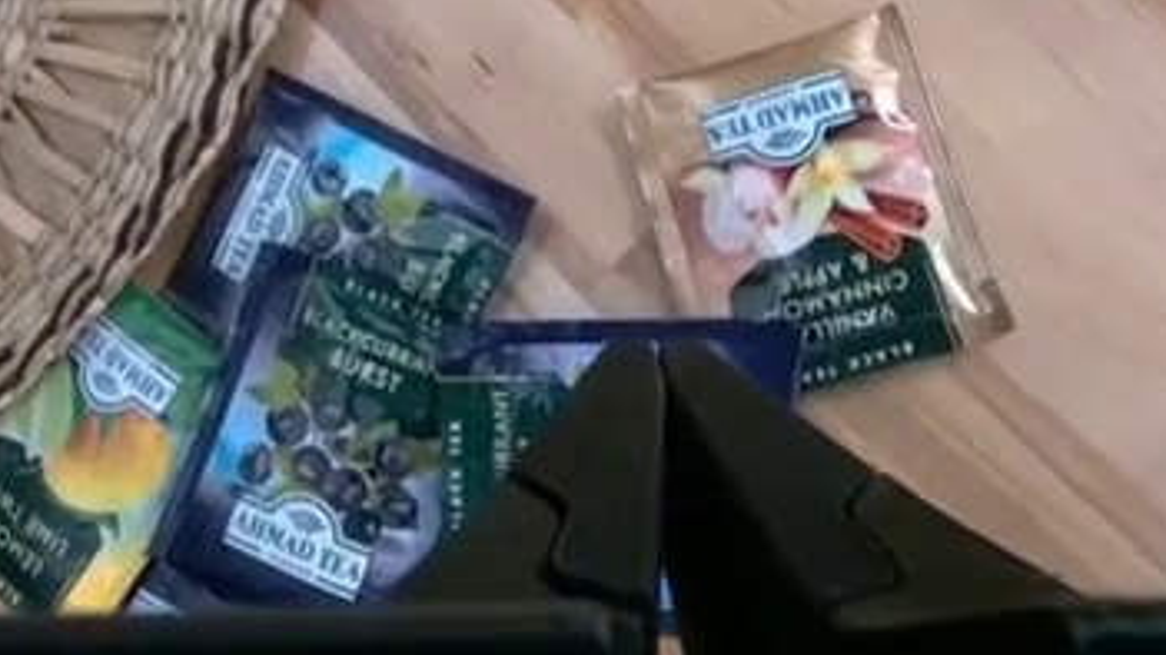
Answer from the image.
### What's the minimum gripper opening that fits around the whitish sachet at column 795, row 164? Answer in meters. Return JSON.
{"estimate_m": 0.065}

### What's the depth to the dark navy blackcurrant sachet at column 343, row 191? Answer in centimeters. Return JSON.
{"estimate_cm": 25.1}

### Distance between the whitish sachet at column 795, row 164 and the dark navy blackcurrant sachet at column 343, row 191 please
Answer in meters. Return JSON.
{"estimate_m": 0.103}

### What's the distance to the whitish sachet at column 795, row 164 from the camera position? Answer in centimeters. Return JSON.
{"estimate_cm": 23.6}

